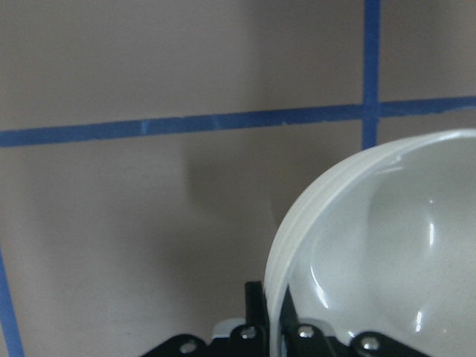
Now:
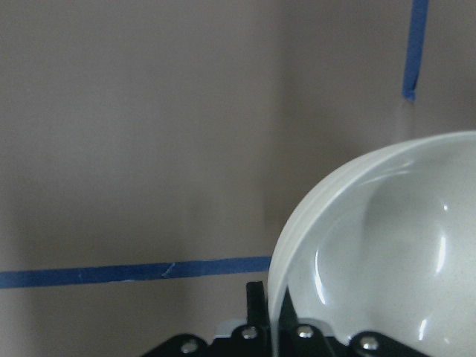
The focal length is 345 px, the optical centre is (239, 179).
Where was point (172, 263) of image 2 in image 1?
out of view
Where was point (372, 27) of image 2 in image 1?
out of view
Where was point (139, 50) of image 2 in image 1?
out of view
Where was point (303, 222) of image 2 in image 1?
moved
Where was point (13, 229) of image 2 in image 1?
out of view
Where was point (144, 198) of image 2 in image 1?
out of view
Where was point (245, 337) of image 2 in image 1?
on the gripper
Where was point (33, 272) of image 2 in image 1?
out of view
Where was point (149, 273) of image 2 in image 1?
out of view
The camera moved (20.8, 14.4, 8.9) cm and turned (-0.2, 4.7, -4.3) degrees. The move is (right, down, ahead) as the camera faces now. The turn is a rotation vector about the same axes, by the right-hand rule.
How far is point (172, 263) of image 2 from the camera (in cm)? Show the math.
In image 1: out of view, so can't triangulate
Depth by eye ≈ 19.9 cm
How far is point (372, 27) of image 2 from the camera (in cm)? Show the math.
In image 1: out of view, so can't triangulate
Depth by eye ≈ 18.8 cm
